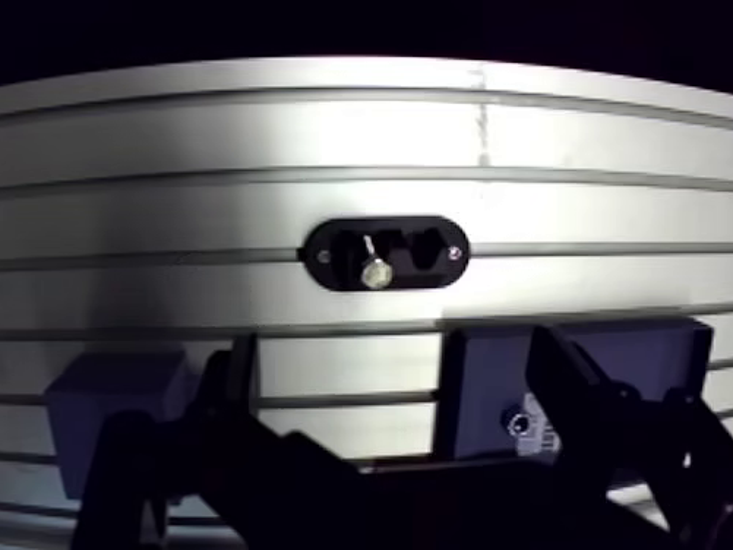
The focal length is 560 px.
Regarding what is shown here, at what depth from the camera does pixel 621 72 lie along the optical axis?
1.168ft

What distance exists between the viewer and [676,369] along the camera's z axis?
1.307 feet

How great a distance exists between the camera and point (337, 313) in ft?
1.185

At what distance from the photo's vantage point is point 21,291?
33.0 centimetres

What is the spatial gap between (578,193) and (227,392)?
310mm

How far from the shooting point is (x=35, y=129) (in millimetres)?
311

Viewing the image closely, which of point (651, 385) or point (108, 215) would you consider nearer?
point (108, 215)

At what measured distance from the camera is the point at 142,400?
0.284 metres

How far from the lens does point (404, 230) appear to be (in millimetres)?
345

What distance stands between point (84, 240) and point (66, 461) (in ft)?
0.466

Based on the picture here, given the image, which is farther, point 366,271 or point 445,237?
point 445,237

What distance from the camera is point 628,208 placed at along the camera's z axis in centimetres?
37.4

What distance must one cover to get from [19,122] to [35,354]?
0.532 ft

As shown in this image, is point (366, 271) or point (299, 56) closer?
point (366, 271)

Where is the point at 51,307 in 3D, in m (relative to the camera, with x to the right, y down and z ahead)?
(-0.210, 0.022, 0.335)

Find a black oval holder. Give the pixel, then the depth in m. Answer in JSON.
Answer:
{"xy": [388, 253], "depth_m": 0.319}

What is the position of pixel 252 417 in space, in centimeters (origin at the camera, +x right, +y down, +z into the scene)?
(-2.5, 3.2, 12.0)

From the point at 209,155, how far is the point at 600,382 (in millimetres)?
269
